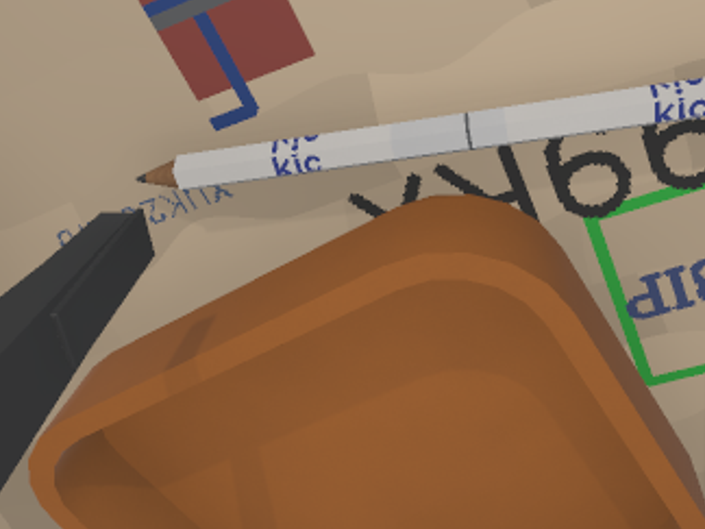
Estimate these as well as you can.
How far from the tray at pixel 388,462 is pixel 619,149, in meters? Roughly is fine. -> 0.10
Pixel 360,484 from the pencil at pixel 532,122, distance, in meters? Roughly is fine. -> 0.11
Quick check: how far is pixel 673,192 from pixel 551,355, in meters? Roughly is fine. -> 0.05
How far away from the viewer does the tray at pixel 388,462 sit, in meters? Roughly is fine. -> 0.18
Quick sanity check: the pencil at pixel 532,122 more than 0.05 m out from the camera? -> yes
